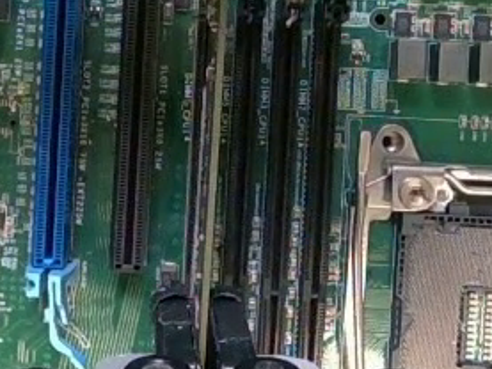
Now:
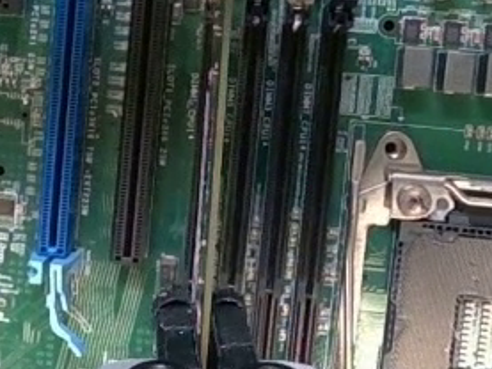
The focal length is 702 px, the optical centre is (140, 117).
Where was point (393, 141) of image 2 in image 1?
[389, 134]
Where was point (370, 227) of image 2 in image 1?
[372, 222]
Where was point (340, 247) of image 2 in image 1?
[342, 244]
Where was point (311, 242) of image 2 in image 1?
[314, 240]
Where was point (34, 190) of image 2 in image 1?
[25, 201]
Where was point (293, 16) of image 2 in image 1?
[289, 11]
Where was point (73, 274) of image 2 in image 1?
[70, 286]
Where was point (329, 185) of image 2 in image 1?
[329, 181]
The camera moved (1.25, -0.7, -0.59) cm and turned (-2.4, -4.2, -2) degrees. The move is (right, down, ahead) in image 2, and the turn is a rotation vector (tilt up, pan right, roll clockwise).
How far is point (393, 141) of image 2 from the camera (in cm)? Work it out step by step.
Same point in image 1: (389, 134)
Lens distortion: small
Without the rotation = (389, 134) rotated by (2.4, 4.2, 2) degrees = (448, 114)
Shift in x = 448 − 393 = 55 px
Pixels from centre = 448 − 140 = 308 px
Depth = (focal length × move right − pixels from centre × move ahead) / shift = (702 × 1.25 − 308 × (-0.59)) / 55 = (877.5 − (-181.72)) / 55 = 1059.22 / 55 = 19.3 cm
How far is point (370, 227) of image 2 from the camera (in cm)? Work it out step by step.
Same point in image 1: (372, 222)
Lens distortion: small
Without the rotation = (372, 222) rotated by (2.4, 4.2, 2) degrees = (426, 204)
Shift in x = 426 − 370 = 56 px
Pixels from centre = 426 − 140 = 286 px
Depth = (focal length × move right − pixels from centre × move ahead) / shift = (702 × 1.25 − 286 × (-0.59)) / 56 = (877.5 − (-168.74)) / 56 = 1046.24 / 56 = 18.7 cm
